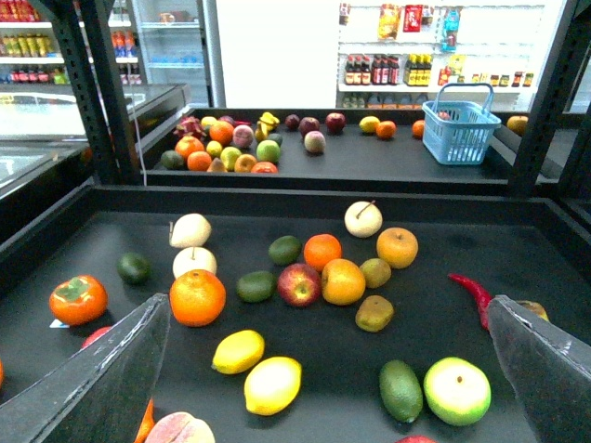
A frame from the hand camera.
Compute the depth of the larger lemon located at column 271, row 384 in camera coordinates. 50.5 cm
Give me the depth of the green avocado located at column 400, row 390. 50.2 cm
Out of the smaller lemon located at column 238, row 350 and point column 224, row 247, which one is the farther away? point column 224, row 247
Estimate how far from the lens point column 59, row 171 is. 102.9 cm
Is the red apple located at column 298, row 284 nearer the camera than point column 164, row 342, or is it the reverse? point column 164, row 342
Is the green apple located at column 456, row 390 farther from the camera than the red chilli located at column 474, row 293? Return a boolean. false
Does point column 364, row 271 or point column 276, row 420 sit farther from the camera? point column 364, row 271
